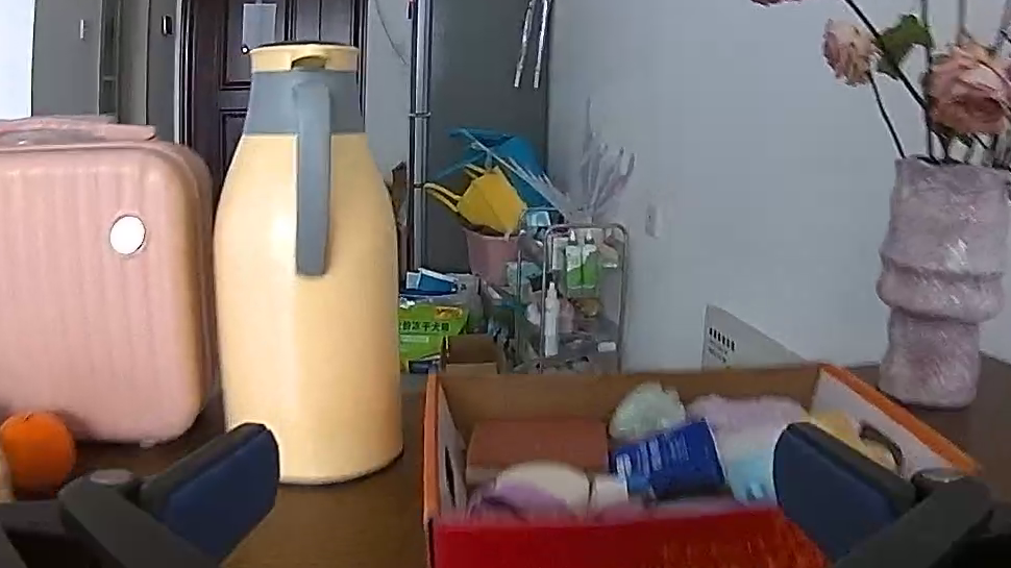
**Question:** Seen through the front of a slide of this image, which side holds the vase at pixel (947, 233), left or right?
**Answer:** right

**Question:** Does nudging the tall yellow flask at pixel (304, 220) toward the left edge of the picture mean closing in on the vase at pixel (947, 233) sideways?
**Answer:** no

**Question:** Suppose the robot wants the tall yellow flask at pixel (304, 220) dead centre in its view. Should it rotate the camera right or left?
**Answer:** left

